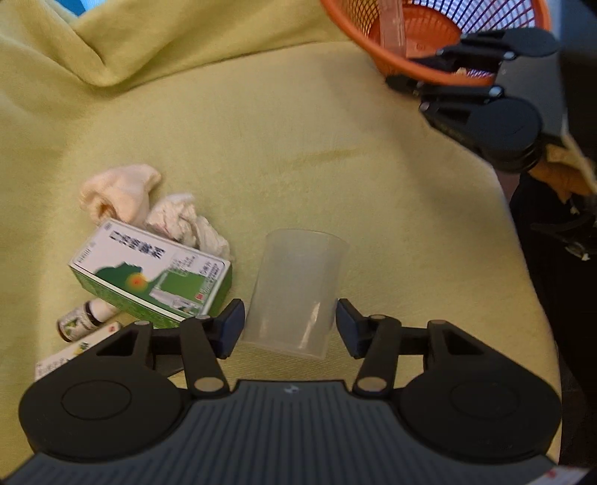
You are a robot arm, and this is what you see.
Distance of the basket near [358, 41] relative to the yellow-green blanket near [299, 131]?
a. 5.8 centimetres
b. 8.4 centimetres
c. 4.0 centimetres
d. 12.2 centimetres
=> d. 12.2 centimetres
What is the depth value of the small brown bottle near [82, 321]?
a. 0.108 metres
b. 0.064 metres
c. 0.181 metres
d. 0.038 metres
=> c. 0.181 metres
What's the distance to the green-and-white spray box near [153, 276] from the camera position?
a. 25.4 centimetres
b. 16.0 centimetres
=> b. 16.0 centimetres
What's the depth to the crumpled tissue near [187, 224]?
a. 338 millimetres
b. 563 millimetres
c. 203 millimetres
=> c. 203 millimetres
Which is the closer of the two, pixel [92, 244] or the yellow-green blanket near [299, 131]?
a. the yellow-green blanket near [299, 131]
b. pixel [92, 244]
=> b. pixel [92, 244]
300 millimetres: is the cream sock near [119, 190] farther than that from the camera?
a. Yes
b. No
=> b. No
